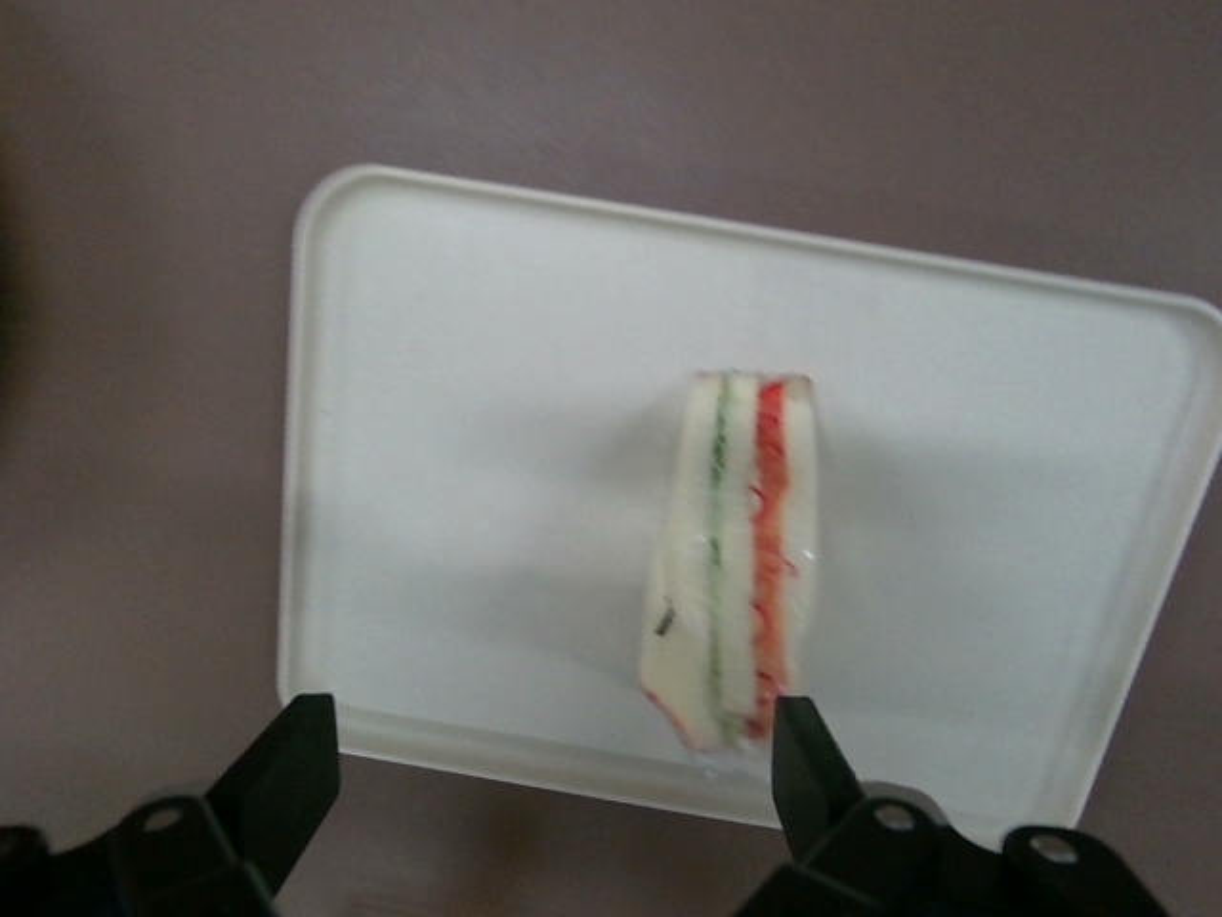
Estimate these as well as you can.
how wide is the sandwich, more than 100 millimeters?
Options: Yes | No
No

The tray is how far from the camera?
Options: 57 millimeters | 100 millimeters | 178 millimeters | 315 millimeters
315 millimeters

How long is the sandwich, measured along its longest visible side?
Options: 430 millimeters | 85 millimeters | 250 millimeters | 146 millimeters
146 millimeters

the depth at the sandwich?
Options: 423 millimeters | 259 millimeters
259 millimeters

